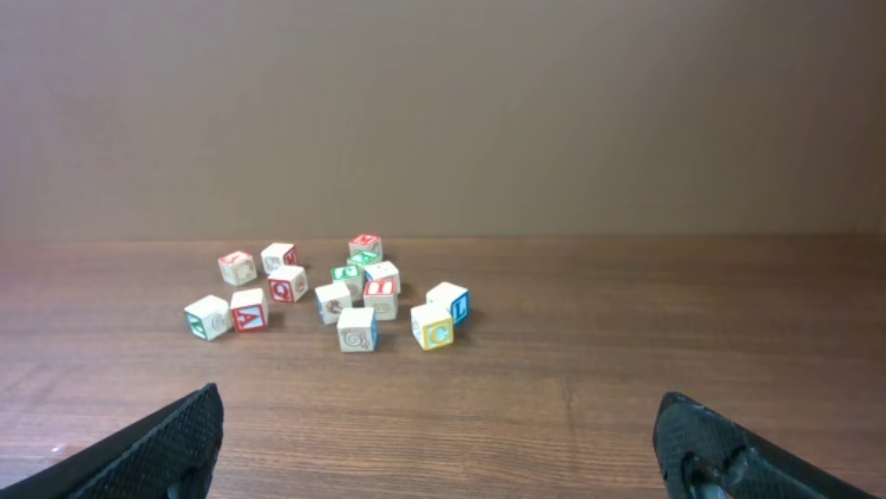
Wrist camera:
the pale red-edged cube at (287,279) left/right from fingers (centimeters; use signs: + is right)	-16.7
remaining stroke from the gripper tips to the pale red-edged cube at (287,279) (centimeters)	35.6
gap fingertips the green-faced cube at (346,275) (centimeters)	40.2
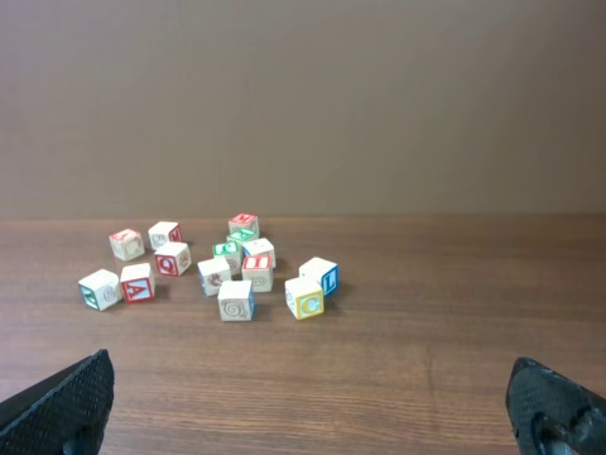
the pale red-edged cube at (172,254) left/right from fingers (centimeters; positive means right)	-16.7
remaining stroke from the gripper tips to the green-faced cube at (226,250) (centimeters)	35.7
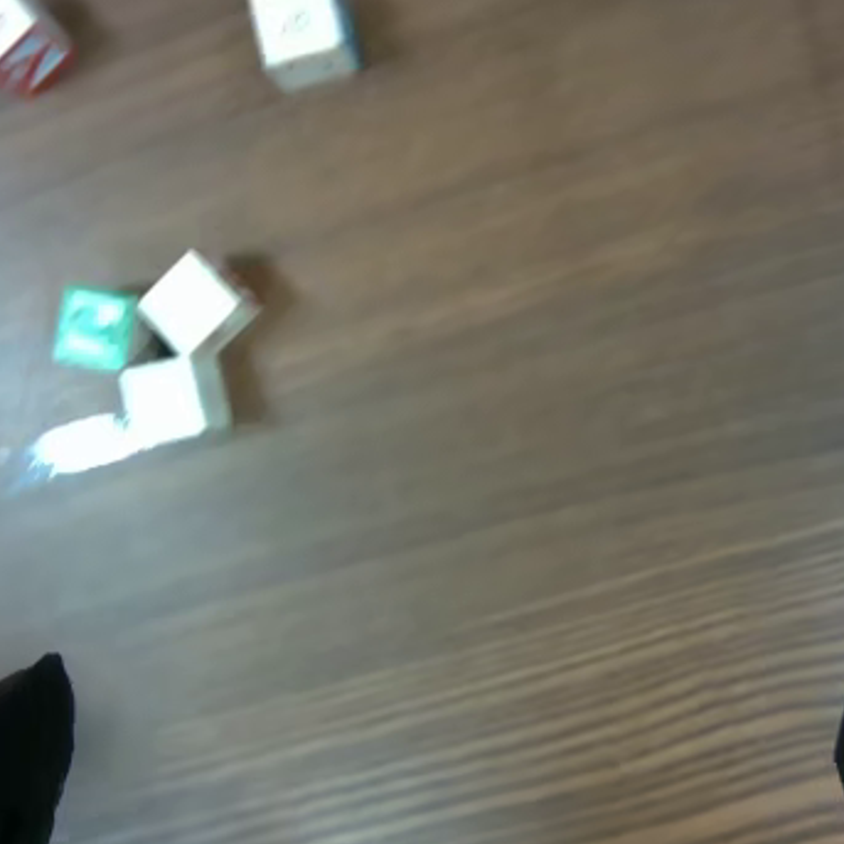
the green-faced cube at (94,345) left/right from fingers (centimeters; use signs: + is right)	-14.4
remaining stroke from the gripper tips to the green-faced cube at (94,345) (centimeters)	22.5
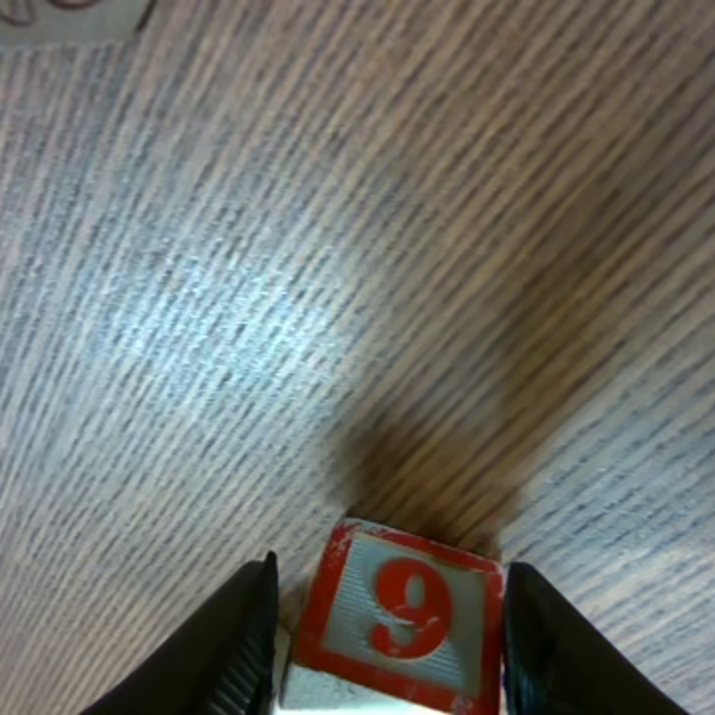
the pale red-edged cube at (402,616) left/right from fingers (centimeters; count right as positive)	0.2
